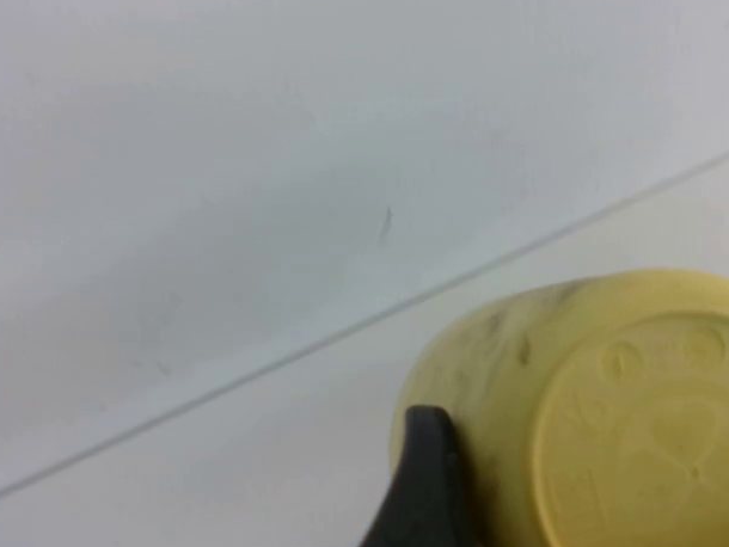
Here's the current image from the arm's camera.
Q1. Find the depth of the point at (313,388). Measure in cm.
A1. 44.3cm.

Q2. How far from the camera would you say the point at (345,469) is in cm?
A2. 41.7cm.

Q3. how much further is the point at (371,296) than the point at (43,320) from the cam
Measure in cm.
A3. 8.4cm.

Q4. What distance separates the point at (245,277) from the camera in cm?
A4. 40.1cm.

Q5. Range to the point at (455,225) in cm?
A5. 44.1cm.

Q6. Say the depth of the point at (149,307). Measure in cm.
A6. 39.1cm.

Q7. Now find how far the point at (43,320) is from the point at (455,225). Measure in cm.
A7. 23.9cm.

